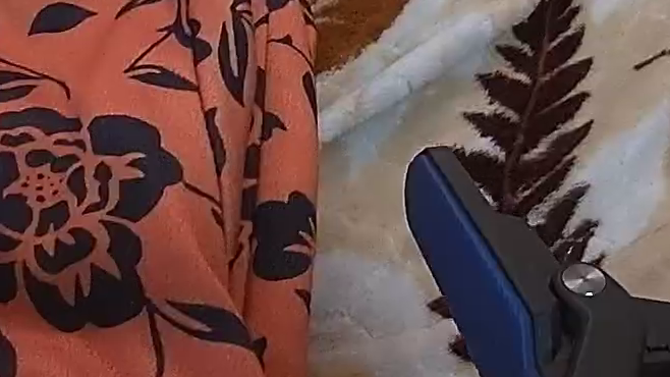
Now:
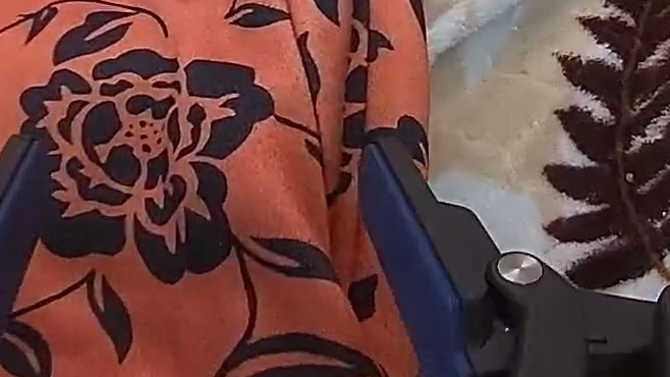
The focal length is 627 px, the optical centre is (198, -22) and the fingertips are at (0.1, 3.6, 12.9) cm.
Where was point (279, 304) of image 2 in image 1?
[187, 362]
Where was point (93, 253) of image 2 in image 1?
out of view
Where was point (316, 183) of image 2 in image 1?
[219, 250]
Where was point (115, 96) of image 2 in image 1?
[15, 147]
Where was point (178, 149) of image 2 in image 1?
[83, 204]
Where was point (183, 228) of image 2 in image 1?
[87, 282]
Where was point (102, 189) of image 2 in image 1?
out of view
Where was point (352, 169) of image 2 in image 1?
[243, 240]
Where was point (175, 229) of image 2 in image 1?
[74, 282]
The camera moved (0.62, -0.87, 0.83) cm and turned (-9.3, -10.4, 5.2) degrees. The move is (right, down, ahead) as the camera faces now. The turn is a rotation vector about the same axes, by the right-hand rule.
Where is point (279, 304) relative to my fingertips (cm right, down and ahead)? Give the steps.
Match in image 1: (187, 362)
Lens distortion: too large to triangulate
Depth ≈ 12.0 cm
Right of the camera ≈ 1.7 cm
Down from the camera ≈ 6.9 cm
From the fingertips = (right, down, depth) − fingertips = (1.7, 6.9, 12.0) − (0.1, 3.6, 12.9) = (1.6, 3.3, -0.9) cm
Between the fingers? no
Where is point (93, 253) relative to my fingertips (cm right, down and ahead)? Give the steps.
Match in image 1: out of view, so can't triangulate
Depth ≈ 15.0 cm
Right of the camera ≈ -2.7 cm
Down from the camera ≈ 7.1 cm
From the fingertips = (right, down, depth) − fingertips = (-2.7, 7.1, 15.0) − (0.1, 3.6, 12.9) = (-2.8, 3.5, 2.1) cm
Between the fingers? no
